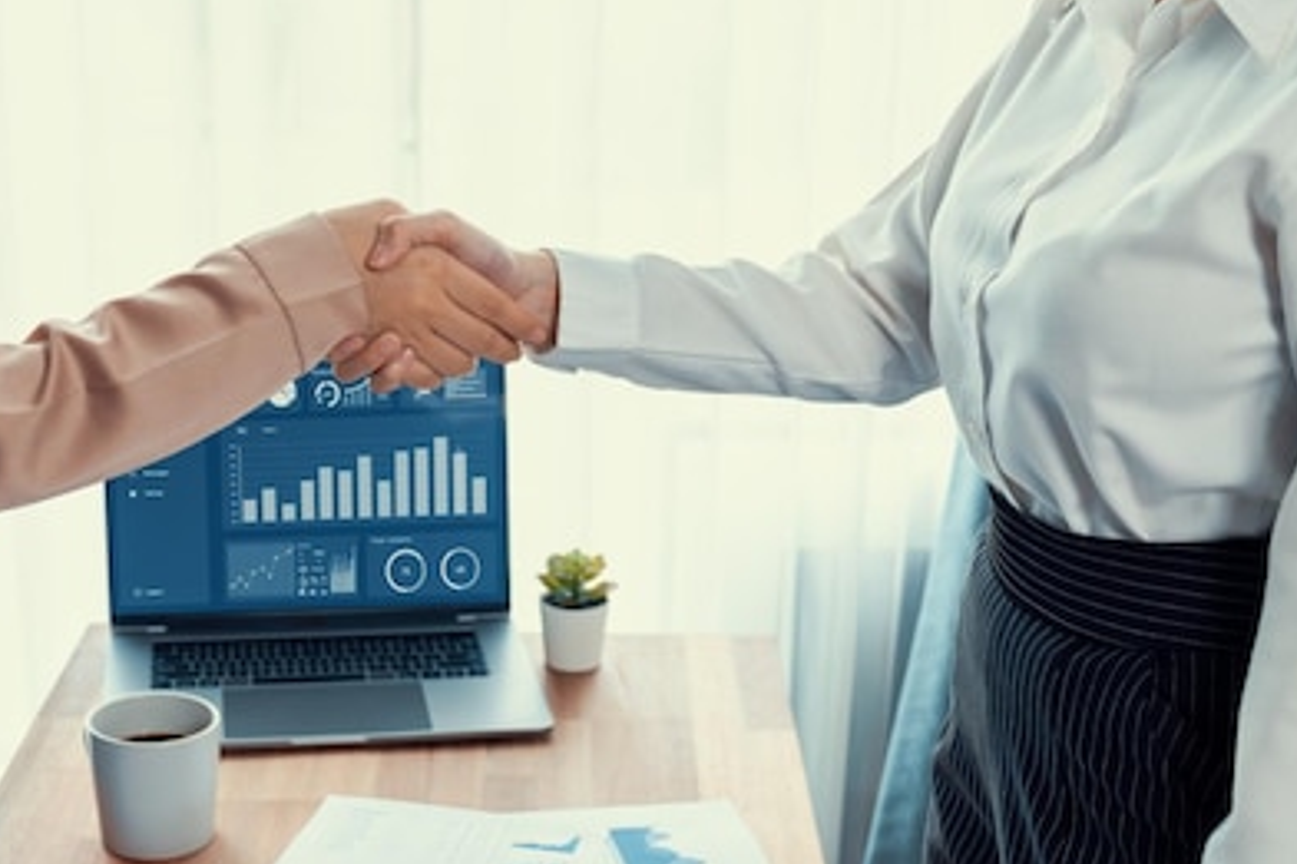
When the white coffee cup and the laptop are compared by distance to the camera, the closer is the white coffee cup.
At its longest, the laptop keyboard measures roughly 0.25 metres.
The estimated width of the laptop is 0.31 metres.
